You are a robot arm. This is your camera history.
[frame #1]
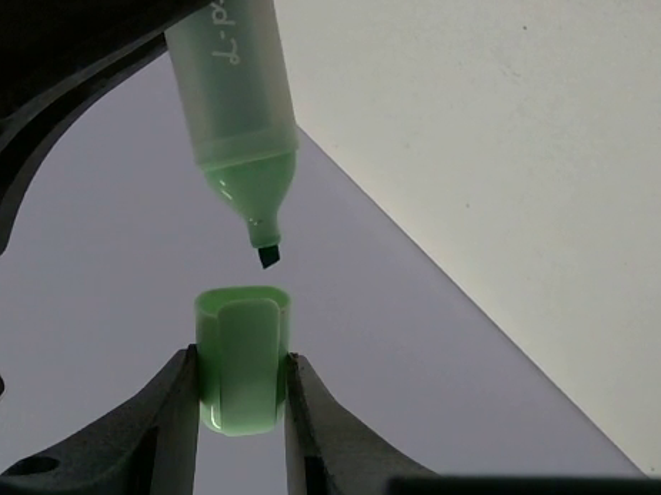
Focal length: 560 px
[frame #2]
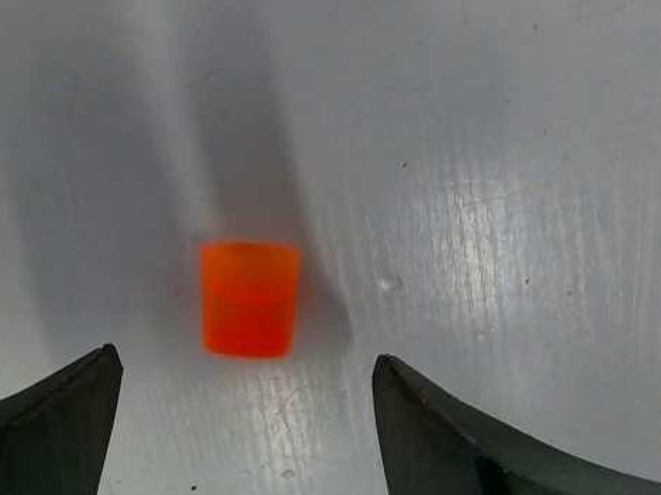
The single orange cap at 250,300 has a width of 2.7 centimeters.
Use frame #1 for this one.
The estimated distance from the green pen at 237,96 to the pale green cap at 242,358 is 6.1 centimeters.
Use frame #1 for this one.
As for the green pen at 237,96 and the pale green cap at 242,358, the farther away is the pale green cap.
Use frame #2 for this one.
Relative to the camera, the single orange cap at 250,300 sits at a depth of 15.3 centimeters.
